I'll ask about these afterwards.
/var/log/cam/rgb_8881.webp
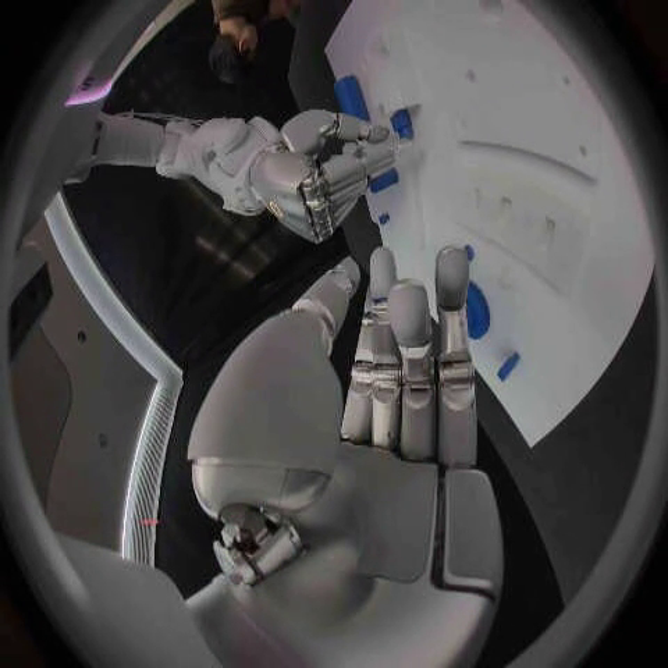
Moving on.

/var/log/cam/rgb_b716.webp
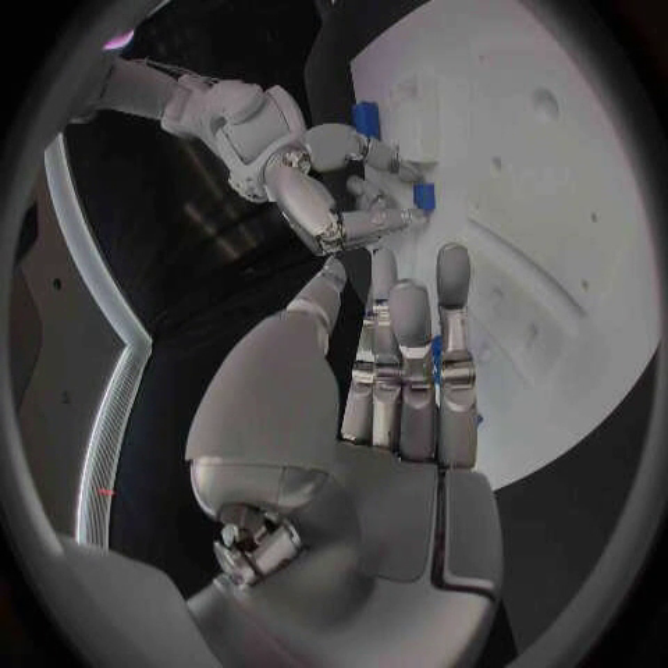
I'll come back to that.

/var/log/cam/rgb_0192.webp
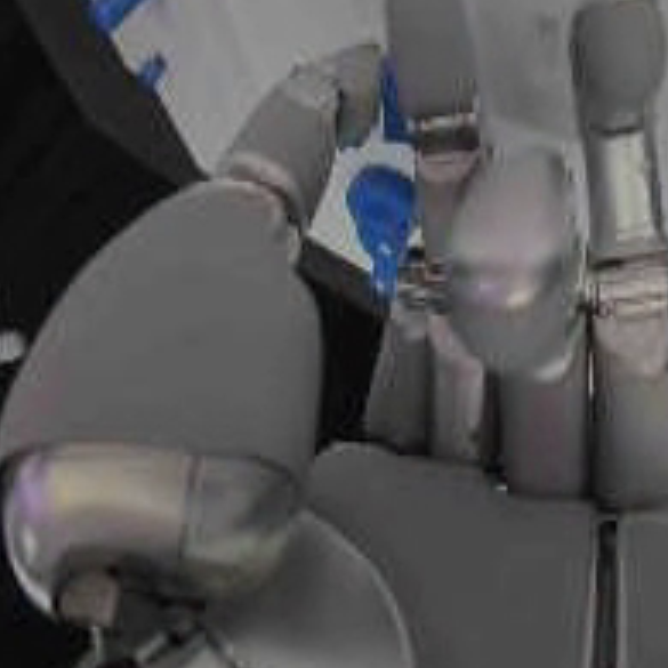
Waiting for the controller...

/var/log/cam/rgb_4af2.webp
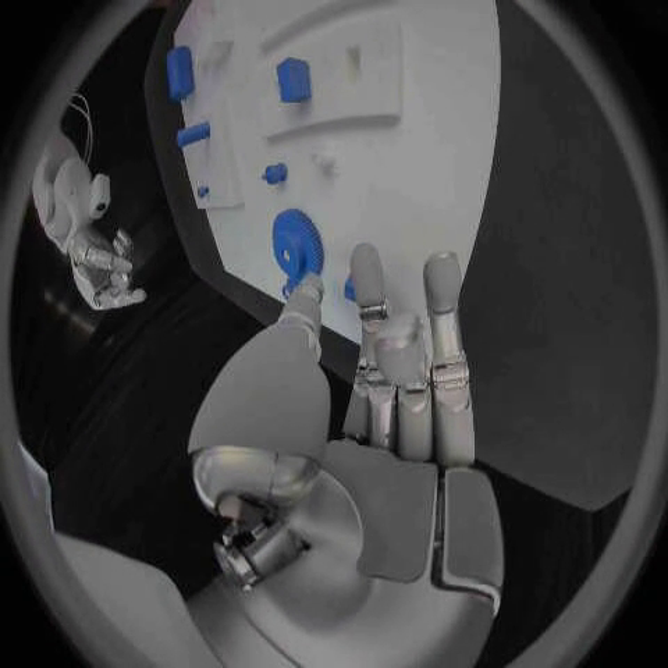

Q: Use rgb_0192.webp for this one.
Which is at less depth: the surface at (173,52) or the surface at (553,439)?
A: surface at (553,439)
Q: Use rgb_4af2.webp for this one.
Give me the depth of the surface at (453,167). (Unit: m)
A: 0.077
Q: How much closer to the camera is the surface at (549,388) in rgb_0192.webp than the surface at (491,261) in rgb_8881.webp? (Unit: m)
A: 0.048
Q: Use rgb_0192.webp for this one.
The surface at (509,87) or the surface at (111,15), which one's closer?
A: surface at (509,87)
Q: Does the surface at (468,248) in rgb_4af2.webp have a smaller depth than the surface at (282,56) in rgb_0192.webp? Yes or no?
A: Yes
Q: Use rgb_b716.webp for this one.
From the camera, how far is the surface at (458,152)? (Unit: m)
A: 0.107
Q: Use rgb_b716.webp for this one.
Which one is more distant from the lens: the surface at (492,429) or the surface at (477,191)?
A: surface at (492,429)
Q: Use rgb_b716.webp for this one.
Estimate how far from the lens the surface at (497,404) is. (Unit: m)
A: 0.142
